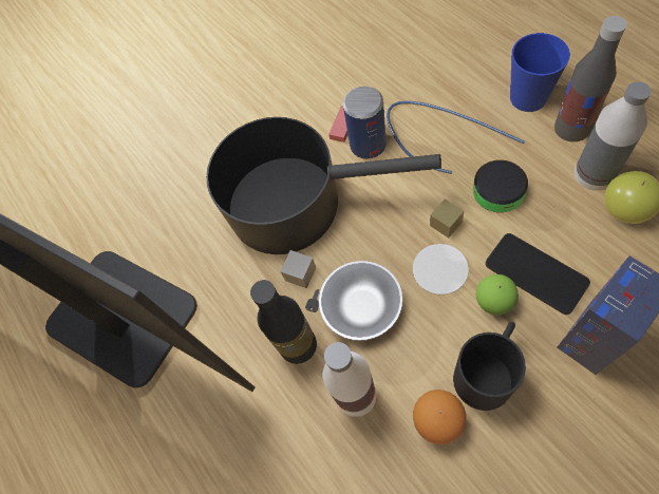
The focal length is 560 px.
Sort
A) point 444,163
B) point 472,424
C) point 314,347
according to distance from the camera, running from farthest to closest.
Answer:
1. point 444,163
2. point 314,347
3. point 472,424

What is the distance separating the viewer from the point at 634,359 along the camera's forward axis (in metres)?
0.80

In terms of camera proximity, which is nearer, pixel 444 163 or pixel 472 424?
pixel 472 424

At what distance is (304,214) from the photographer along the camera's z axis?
0.85m

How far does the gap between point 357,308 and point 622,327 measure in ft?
1.23

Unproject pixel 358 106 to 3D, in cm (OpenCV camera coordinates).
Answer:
(4.7, -22.6, 90.6)

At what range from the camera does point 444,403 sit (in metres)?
0.75

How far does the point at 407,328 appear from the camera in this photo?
2.834 ft

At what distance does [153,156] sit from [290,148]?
0.906 ft

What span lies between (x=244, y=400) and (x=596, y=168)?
0.65 meters

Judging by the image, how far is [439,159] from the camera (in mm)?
820

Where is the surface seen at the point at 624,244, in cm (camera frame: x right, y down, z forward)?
(45.9, -0.4, 87.6)

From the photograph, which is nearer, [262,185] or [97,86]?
[262,185]

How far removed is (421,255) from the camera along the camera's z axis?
0.91m

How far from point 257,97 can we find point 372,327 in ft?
1.71

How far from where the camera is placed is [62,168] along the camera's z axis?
1089 millimetres

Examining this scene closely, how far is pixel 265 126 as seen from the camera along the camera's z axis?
94.4cm

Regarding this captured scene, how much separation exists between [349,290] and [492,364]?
0.24 m

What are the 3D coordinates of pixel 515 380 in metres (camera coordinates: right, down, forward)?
(0.253, 0.181, 0.765)

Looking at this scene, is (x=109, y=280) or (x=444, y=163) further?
(x=444, y=163)

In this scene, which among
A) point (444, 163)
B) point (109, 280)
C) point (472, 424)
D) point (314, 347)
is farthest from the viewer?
point (444, 163)

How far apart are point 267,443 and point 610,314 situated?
0.49 metres

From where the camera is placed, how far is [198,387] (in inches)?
34.14
